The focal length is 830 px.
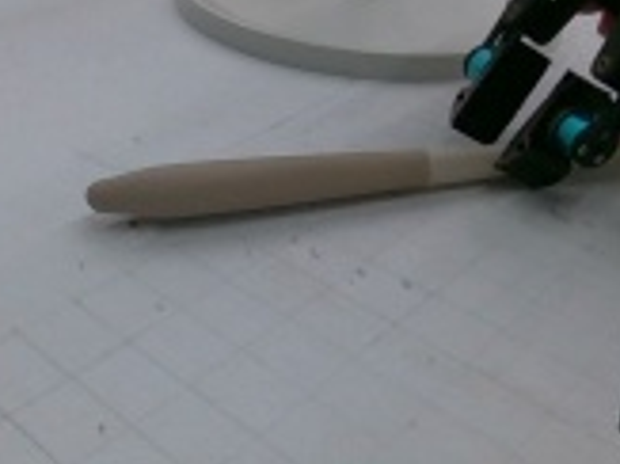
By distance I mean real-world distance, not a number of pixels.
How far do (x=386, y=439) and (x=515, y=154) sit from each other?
136 millimetres

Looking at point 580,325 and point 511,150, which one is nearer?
point 580,325

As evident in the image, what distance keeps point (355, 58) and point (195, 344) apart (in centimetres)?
19.5

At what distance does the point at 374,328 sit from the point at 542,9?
15.0 centimetres

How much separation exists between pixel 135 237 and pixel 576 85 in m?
0.160

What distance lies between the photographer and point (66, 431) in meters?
0.194

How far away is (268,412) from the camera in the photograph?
20.7 cm

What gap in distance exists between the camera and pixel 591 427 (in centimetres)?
21.4

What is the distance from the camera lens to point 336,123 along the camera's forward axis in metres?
0.344

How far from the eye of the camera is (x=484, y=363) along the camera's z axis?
0.757 feet

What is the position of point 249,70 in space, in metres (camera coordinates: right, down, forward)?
(-0.029, -0.074, 0.380)

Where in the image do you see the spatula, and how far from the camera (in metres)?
[275,180], 0.276 metres

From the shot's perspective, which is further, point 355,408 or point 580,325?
point 580,325

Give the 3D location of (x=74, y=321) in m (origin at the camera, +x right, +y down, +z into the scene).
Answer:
(-0.067, 0.025, 0.228)

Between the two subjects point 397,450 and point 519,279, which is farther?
point 519,279

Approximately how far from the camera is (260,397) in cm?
21.1

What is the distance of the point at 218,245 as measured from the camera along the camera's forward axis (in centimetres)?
26.5

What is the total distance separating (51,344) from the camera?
0.720 feet
